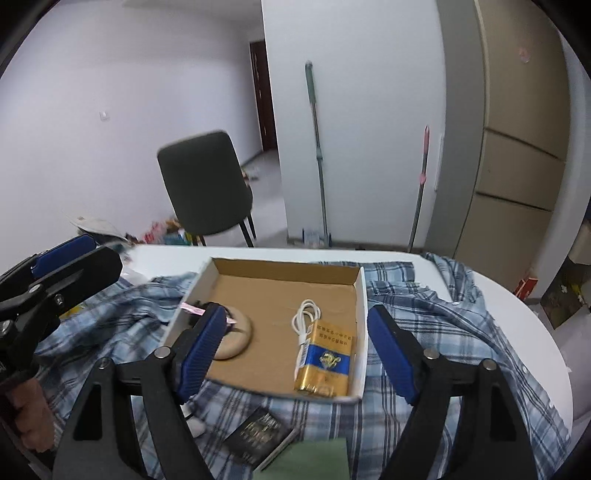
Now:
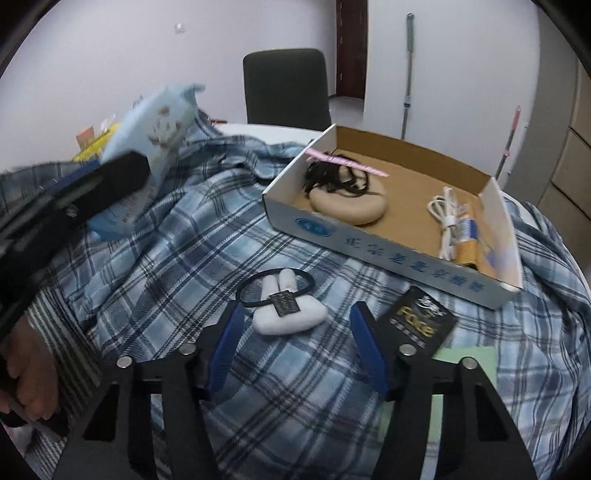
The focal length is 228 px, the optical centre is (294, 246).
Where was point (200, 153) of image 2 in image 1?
[118, 307]
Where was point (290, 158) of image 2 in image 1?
[184, 295]
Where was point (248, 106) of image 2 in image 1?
[172, 200]
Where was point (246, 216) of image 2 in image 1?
hidden
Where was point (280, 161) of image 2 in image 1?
[176, 300]
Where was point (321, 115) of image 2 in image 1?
[242, 195]
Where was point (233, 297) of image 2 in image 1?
hidden
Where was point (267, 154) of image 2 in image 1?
[166, 297]
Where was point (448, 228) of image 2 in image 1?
[301, 345]
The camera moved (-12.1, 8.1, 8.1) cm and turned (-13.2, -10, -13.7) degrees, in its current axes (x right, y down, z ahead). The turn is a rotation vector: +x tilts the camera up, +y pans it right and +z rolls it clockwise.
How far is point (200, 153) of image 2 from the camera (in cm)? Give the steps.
In image 1: (118, 307)
Lens distortion: too large to triangulate
Depth by eye ≈ 24.2 cm
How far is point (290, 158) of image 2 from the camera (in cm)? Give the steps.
In image 1: (184, 295)
Lens distortion: too large to triangulate
Depth by eye ≈ 29.4 cm
